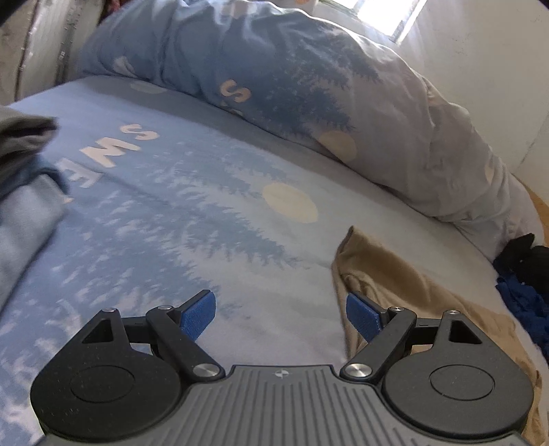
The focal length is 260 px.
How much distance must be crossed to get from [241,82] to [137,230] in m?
0.358

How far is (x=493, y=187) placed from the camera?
606 mm

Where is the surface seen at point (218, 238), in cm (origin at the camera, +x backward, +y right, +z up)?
(-21.4, -5.7, -0.4)

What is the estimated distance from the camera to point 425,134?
471 mm

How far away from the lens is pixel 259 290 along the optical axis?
19.3cm

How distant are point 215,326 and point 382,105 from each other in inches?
19.19

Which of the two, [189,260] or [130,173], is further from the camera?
[130,173]

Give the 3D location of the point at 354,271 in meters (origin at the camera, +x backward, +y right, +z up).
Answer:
(-0.242, 0.068, -0.036)

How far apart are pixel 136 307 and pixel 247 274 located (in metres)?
0.092

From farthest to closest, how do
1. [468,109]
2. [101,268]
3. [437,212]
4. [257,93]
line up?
[468,109] → [437,212] → [257,93] → [101,268]

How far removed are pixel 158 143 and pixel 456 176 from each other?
0.667m

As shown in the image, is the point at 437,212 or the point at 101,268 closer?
the point at 101,268

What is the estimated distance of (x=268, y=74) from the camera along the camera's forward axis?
1.300 ft

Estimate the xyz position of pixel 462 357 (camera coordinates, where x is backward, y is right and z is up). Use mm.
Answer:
(-50, 48, -33)

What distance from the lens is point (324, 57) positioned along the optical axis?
1.317 feet

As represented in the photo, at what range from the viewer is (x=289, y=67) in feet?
1.288

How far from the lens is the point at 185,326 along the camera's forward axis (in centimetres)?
9.5

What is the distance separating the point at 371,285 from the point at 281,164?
23.2 cm

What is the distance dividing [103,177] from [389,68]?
1.847ft

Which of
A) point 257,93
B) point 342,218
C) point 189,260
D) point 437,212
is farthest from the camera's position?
point 437,212

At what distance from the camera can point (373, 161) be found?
0.481 m

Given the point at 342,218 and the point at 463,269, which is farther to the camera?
the point at 463,269

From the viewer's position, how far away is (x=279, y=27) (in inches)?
15.00
